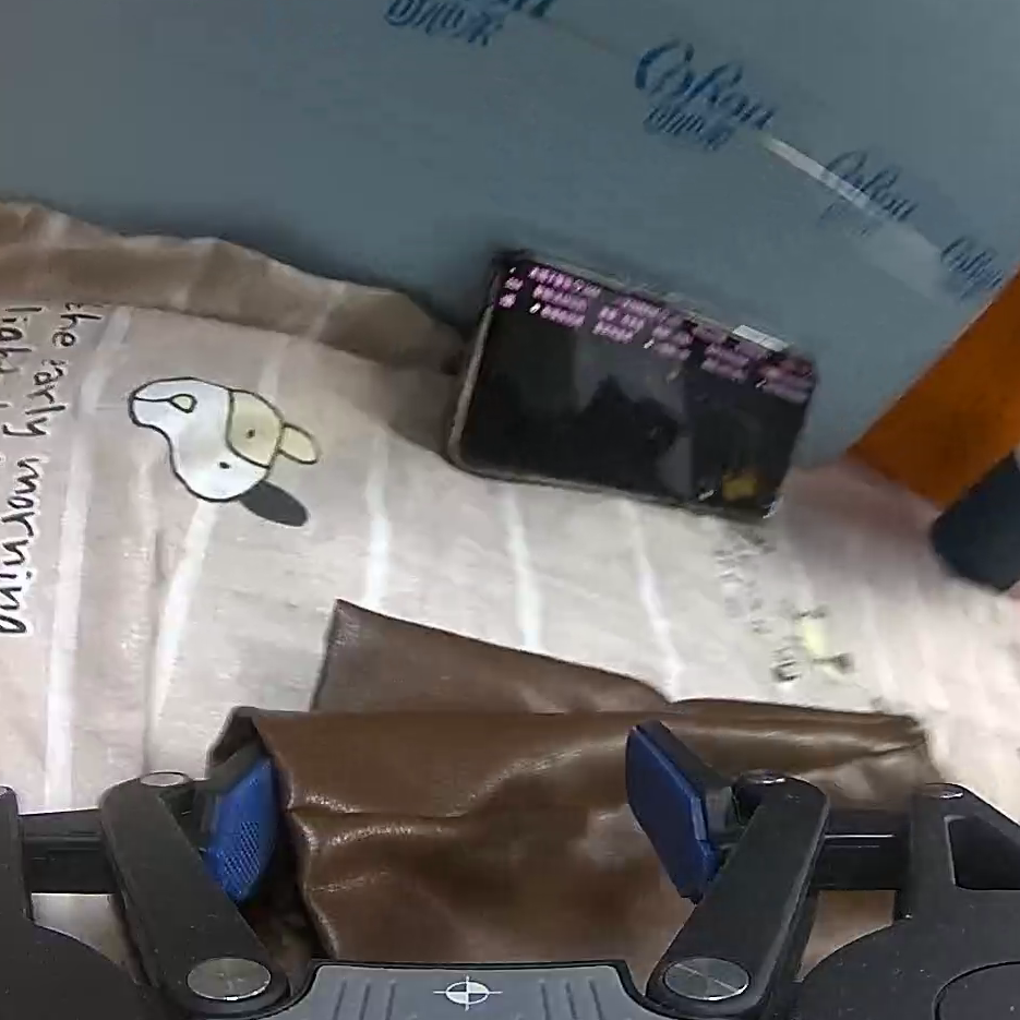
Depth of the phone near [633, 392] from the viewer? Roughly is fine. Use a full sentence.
The photo places the phone near [633, 392] at a depth of 0.29 m.
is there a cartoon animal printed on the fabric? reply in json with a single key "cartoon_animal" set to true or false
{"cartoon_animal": true}
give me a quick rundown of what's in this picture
a black gripper with blue pads is at the bottom, with shiny brown leather-like material between its jaws. behind it is a pale striped fabric with a cartoon animal head and some writing, and a phone with a dark screen leans against a blue-grey surface printed with blue lettering. there's also something orange and a dark rounded object over on the right.
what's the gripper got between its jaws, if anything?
there's a piece of shiny brown leather-like material between its jaws, though it's not clear if it's gripped tightly.
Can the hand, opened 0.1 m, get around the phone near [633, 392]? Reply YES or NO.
YES
